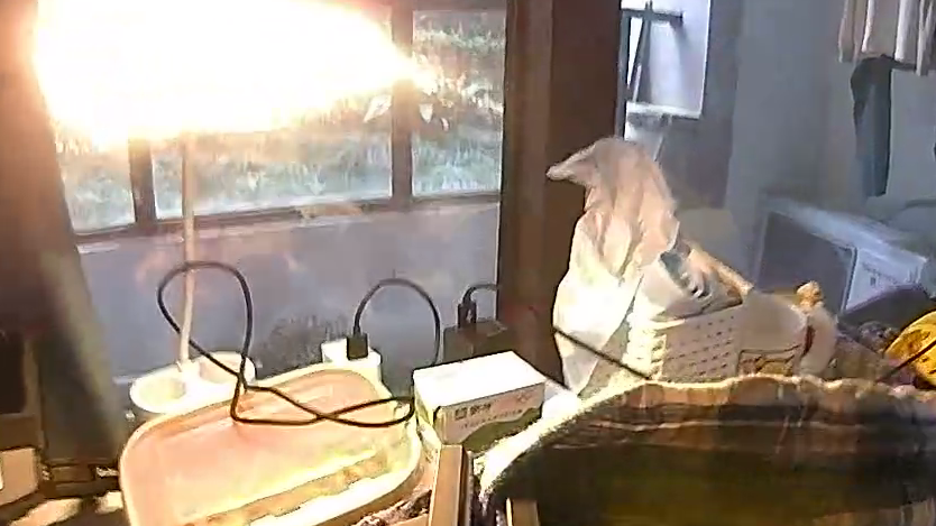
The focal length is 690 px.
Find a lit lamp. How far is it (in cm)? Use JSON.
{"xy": [196, 57], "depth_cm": 27.9}
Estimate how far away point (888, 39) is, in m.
1.534
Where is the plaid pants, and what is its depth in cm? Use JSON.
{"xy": [847, 506], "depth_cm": 13.3}
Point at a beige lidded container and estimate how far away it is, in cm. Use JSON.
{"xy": [275, 461], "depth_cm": 36.1}
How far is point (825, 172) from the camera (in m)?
2.030
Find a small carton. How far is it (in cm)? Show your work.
Location: (488, 405)
Edge pixels: (415, 412), (545, 383)
Apparent size = √((545 - 415)² + (412 - 383)²) = 133 px
True size ≈ 7.7 cm
Depth = focal length × true size / apparent size = 690 × 7.7 / 133 = 39.9 cm
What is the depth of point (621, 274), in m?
0.472
